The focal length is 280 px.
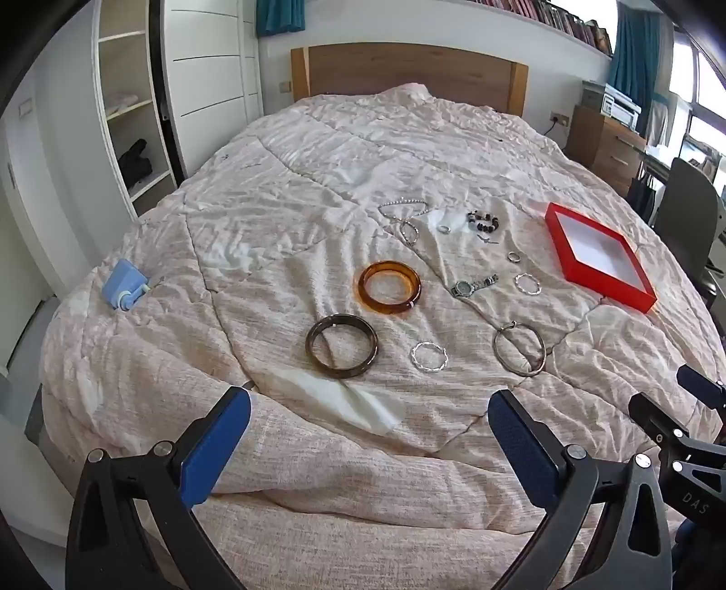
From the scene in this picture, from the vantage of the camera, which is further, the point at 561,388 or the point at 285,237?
the point at 285,237

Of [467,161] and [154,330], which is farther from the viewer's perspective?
[467,161]

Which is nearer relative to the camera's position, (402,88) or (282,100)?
(402,88)

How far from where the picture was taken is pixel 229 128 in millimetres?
1190

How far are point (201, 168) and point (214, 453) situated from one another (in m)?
1.010

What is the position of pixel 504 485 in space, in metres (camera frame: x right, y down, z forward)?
(0.107, 0.140, 0.169)

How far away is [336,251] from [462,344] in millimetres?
199

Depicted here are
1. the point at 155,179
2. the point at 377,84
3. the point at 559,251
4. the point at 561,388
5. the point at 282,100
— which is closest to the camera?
the point at 561,388

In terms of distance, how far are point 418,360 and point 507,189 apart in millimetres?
487

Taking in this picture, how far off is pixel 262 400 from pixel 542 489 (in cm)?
21.5

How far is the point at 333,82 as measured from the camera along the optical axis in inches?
54.28

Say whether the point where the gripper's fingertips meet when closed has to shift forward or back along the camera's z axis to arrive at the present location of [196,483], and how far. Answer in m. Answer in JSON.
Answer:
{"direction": "back", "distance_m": 0.074}

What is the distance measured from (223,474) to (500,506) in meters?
0.215

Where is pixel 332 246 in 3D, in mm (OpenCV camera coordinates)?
(-49, -84, 371)

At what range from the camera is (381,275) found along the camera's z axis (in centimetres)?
35.0

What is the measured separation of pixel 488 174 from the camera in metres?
0.592

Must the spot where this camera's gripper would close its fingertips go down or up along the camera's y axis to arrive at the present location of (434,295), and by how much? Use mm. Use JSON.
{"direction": "up", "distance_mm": 51}

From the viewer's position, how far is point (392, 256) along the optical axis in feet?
1.200

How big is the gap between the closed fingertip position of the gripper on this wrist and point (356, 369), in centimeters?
13.4

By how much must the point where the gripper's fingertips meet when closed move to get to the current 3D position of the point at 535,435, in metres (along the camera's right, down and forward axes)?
(0.051, 0.004, -0.062)

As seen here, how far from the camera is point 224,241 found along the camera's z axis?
392 mm

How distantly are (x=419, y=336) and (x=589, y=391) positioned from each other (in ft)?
0.676

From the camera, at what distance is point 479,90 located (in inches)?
51.10

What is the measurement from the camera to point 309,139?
784 millimetres

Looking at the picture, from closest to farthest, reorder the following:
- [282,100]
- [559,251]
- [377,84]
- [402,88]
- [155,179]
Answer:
[559,251]
[155,179]
[402,88]
[377,84]
[282,100]

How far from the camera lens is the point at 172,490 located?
44 mm

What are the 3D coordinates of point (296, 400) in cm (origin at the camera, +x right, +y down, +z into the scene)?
(-6.5, 8.2, 23.6)
